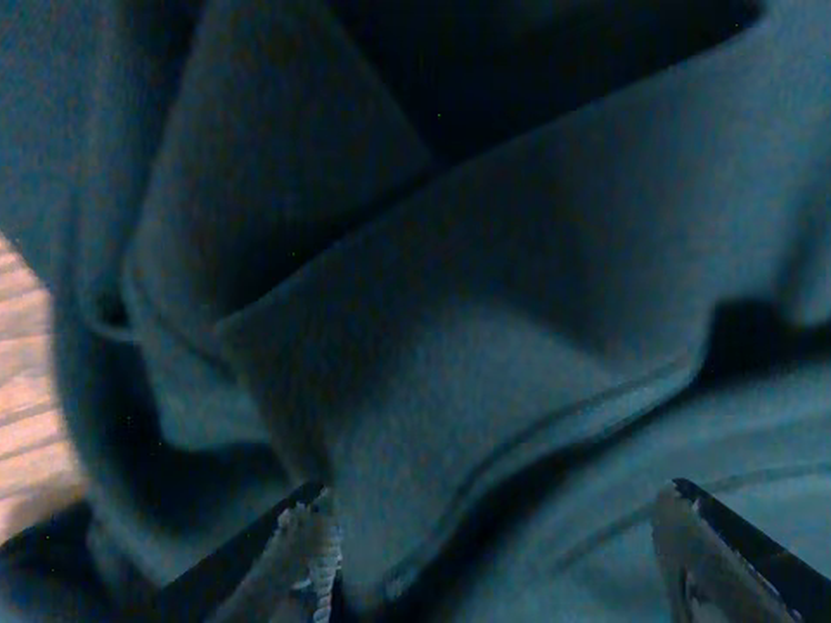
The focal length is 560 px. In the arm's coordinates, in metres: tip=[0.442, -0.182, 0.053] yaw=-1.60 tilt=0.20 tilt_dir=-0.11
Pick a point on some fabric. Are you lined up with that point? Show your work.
Fabric: at (695, 282)
Spot straight below the gripper: (491, 411)
Error right in the picture ≈ 0.049 m
Error up in the picture ≈ 0.029 m
Picture right, in the arm's axes = (cos(yaw), sin(yaw)) = (cos(-1.60), sin(-1.60)) = (-0.029, -1.000)
Picture up, in the arm's axes = (-sin(yaw), cos(yaw)) = (1.000, -0.029)
Move = error right × picture right + error up × picture up = 0.049 × (-0.029, -1.000) + 0.029 × (1.000, -0.029) = (0.028, -0.050) m
Goal = tip + move = (0.442, -0.182) + (0.028, -0.050) = (0.470, -0.232) m
Length of the move = √(0.028² + (-0.050)²) = 0.057 m
Lined up (within 0.02 m)? 0.057 ≥ 0.02, so no
